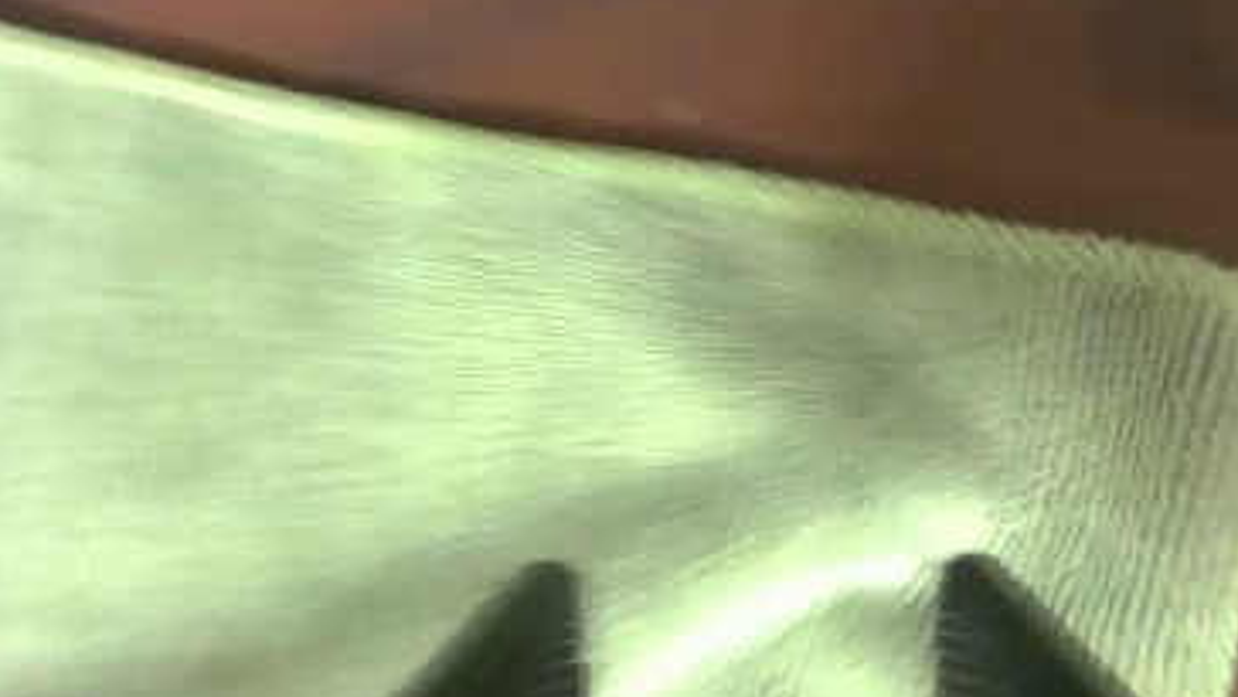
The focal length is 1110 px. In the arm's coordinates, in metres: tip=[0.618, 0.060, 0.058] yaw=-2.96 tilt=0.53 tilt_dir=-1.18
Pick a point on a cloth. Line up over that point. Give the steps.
Cloth: at (178, 358)
Spot straight below the gripper: (791, 538)
Gap right in the picture: about -0.092 m
Gap up in the picture: about 0.022 m
Picture right, in the arm's axes = (cos(yaw), sin(yaw)) = (cos(-2.96), sin(-2.96)) = (-0.984, -0.181)
Picture up, in the arm's axes = (-sin(yaw), cos(yaw)) = (0.181, -0.984)
Move = gap right * picture right + gap up * picture up = -0.092 * (-0.984, -0.181) + 0.022 * (0.181, -0.984) = (0.095, -0.005) m
New position = tip + move = (0.618, 0.060) + (0.095, -0.005) = (0.713, 0.055) m
Distance to move = sqrt(0.095^2 + (-0.005)^2) = 0.095 m
Lined up before the move (within 0.02 m)? 0.095 >= 0.02, so no
